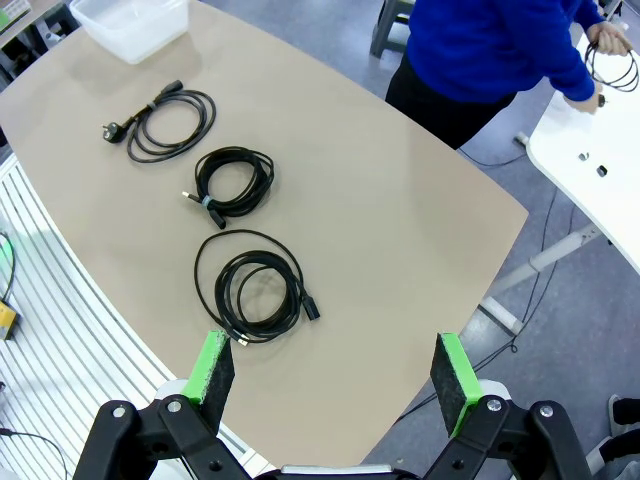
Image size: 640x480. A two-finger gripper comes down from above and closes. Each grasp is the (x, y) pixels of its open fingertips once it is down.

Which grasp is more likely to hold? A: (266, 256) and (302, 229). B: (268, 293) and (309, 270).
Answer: B

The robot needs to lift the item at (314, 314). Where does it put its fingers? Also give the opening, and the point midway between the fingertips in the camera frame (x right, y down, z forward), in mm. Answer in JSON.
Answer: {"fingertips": [[266, 307], [312, 287]], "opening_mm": 73, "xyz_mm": [-45, 71, 515]}

